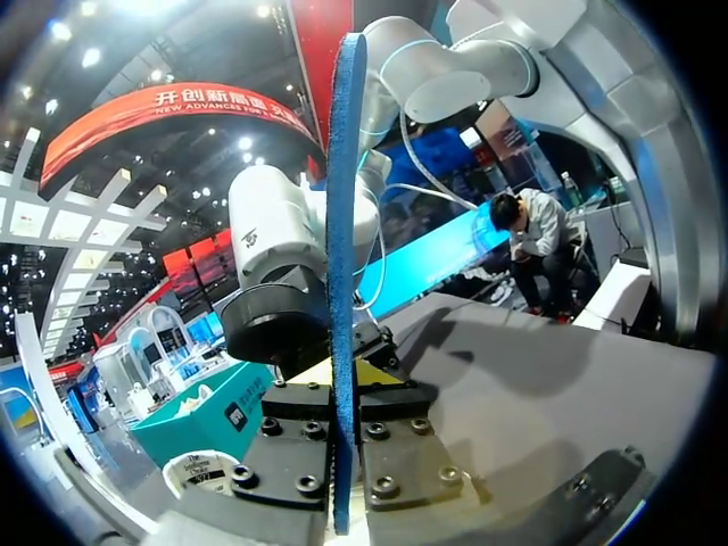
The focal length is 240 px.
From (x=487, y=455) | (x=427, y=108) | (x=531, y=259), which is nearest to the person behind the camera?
(x=487, y=455)

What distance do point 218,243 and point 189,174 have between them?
2.367m

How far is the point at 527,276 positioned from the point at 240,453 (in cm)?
173.2

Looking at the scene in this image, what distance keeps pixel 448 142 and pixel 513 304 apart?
2130 mm

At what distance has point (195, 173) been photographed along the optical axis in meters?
4.242

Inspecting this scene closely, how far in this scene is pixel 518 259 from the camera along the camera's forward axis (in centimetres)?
125.3

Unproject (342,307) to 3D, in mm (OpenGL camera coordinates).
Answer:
(-4, -11, -76)

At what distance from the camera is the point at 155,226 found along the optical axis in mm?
4199

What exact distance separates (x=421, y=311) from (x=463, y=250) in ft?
6.435

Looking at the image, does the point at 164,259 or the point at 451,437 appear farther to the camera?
the point at 164,259

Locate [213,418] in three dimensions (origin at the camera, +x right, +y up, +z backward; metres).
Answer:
(-0.266, -0.273, -0.332)

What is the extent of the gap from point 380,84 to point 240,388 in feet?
2.197

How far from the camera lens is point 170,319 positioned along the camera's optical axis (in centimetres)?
435.1

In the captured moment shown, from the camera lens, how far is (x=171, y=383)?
353.3 cm

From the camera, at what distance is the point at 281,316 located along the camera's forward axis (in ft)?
0.462

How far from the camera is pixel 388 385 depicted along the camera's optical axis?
84mm

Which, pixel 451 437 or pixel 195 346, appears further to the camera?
pixel 195 346

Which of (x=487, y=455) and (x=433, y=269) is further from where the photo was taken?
(x=433, y=269)

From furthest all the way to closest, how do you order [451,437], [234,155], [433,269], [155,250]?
1. [155,250]
2. [234,155]
3. [433,269]
4. [451,437]

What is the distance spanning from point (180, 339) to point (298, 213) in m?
6.046

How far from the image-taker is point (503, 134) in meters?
3.488

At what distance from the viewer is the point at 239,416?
1.318ft

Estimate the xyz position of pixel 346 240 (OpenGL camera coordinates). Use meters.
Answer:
(-0.003, 0.009, -0.072)
